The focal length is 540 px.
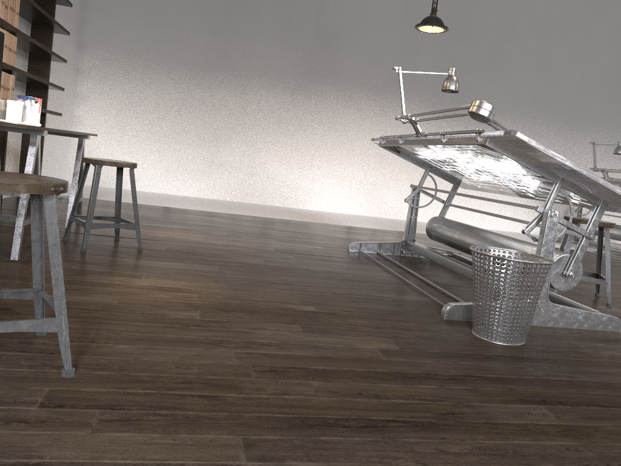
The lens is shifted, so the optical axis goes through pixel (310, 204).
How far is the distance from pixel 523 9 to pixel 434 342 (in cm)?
712

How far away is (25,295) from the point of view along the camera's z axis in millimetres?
1674

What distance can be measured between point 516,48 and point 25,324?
313 inches

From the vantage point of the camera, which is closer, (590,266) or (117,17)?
(590,266)

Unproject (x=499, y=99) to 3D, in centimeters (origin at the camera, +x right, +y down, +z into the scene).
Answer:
(279, -155, 793)

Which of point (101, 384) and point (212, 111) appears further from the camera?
point (212, 111)

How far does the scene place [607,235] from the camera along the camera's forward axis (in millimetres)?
3416

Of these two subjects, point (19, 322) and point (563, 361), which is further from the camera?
point (563, 361)

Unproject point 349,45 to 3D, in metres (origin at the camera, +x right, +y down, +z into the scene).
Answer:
(0.53, -2.20, 7.42)

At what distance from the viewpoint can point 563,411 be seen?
65.2 inches

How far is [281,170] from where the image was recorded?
24.3ft

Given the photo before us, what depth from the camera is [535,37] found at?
7.94 meters

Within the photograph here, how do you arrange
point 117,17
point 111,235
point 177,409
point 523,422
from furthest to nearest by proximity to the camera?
point 117,17 > point 111,235 > point 523,422 > point 177,409

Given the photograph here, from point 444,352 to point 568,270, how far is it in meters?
1.05

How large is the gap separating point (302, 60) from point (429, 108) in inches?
76.6

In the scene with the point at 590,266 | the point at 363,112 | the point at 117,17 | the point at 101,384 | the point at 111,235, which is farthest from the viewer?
the point at 363,112

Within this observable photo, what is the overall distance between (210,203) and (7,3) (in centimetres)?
335

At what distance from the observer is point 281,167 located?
7409 millimetres

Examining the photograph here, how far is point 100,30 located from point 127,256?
15.7ft

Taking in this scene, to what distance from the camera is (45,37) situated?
4982 millimetres

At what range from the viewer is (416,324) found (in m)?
2.41

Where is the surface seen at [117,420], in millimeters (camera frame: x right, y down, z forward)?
(-454, 509, 1266)

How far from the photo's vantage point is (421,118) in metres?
7.72
